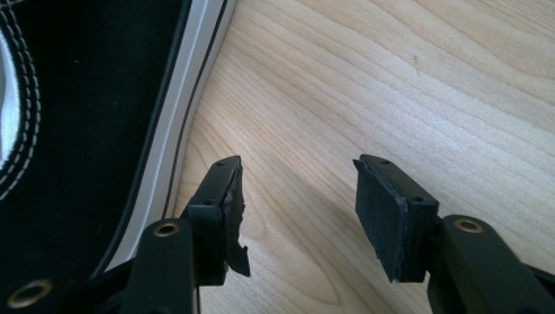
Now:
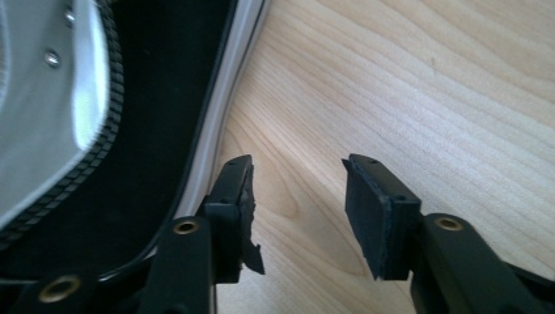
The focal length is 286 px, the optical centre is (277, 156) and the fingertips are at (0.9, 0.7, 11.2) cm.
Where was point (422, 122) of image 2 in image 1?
[403, 129]
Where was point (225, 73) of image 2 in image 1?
[180, 81]
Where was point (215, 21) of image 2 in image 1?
[163, 22]
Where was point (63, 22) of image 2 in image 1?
out of view
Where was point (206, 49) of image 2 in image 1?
[152, 54]
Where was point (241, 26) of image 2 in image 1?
[198, 27]
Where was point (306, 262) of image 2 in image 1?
[276, 288]
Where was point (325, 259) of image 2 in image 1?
[294, 286]
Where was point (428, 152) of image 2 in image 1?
[410, 161]
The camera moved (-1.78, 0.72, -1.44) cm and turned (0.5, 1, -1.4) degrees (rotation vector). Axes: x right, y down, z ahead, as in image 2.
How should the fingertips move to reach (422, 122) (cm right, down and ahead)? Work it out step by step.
In image 1: (403, 129)
Lens distortion: small
Without the rotation = (403, 129) rotated by (-0.5, -1, 1.4) degrees = (398, 135)
Disparity in x = 398 - 422 = -24 px
Pixels from centre = 398 - 277 = 121 px
Depth = (focal length * move right - pixels from centre * move ahead) / disparity = (286 * (-1.78) - 121 * (-1.44)) / (-24) = (-509.08 - (-174.24)) / (-24) = -334.84 / (-24) = 14.0 cm
Right of the camera = (x - centre x) * depth / focal length = (422 - 277) * 14.0 / 286 = 7.1 cm
Down from the camera = (y - centre y) * depth / focal length = (122 - 156) * 14.0 / 286 = -1.7 cm
Offset = (right, down, depth) - fingertips = (7.1, -1.7, 14.0) - (0.9, 0.7, 11.2) = (6.2, -2.4, 2.8) cm
Is that point where the fingertips would close? no
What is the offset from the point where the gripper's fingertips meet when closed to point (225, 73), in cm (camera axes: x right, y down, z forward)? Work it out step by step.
In image 1: (180, 81)
Lens distortion: small
Without the rotation = (180, 81) rotated by (-0.5, -1, 1.4) degrees = (176, 81)
Disparity in x = 176 - 225 = -49 px
Pixels from centre = 176 - 277 = -101 px
Depth = (focal length * move right - pixels from centre * move ahead) / disparity = (286 * (-1.78) - (-101) * (-1.44)) / (-49) = (-509.08 - 145.44) / (-49) = -654.52 / (-49) = 13.4 cm
Right of the camera = (x - centre x) * depth / focal length = (225 - 277) * 13.4 / 286 = -2.4 cm
Down from the camera = (y - centre y) * depth / focal length = (73 - 156) * 13.4 / 286 = -3.9 cm
Offset = (right, down, depth) - fingertips = (-2.4, -3.9, 13.4) - (0.9, 0.7, 11.2) = (-3.3, -4.6, 2.2) cm
Is that point where the fingertips would close? no
